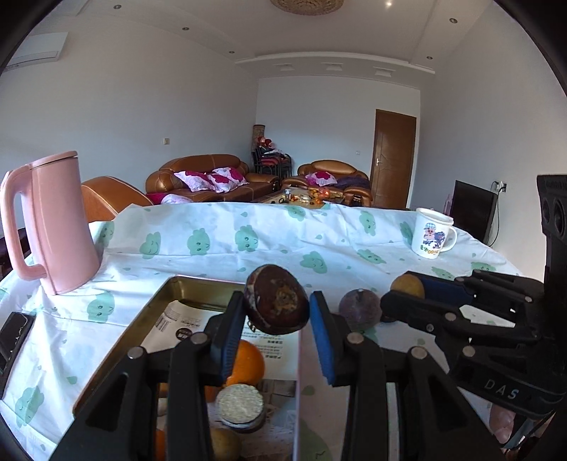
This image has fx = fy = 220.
Measured from the camera, the mug at 432,235 is 0.384 m away.
From the camera's viewpoint, the closer of the orange at 247,363 and the purple fruit at 360,307 is the orange.
In the comparison between the counter at 247,244 and the tray at 141,319, the closer to the camera is the tray.
With the yellow fruit at 407,286 set to zero depth, the surface at 194,300 sits at 0.125 m.
The extra depth of the surface at 419,206 over the dark brown fruit at 275,300 is 3.245 m.
Depth comparison of the surface at 388,326 and the surface at 270,88: the farther is the surface at 270,88.
